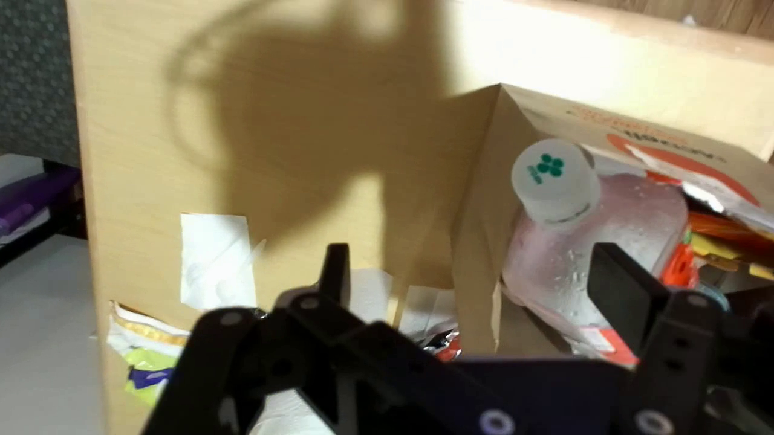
> The white cap — how wide is it in reality, in centimeters?
Around 3.1 centimetres.
